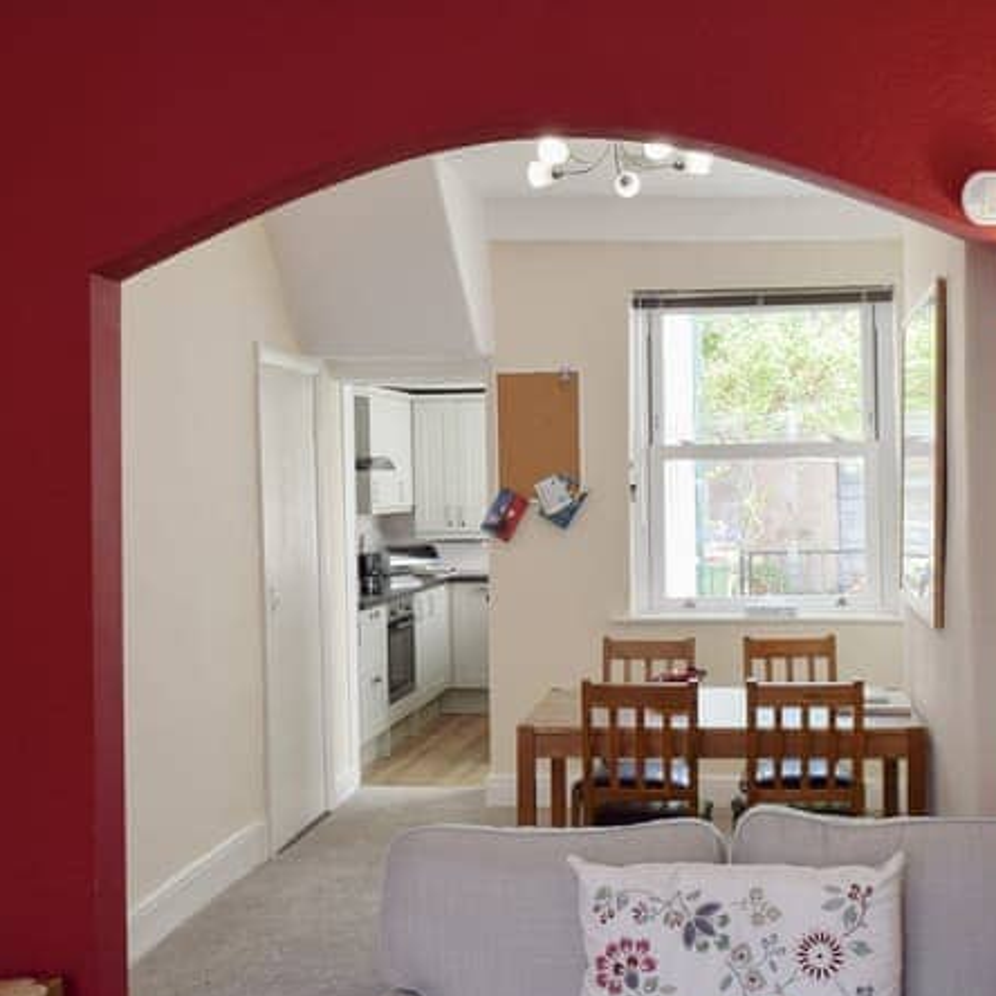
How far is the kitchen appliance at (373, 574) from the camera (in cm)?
796.3
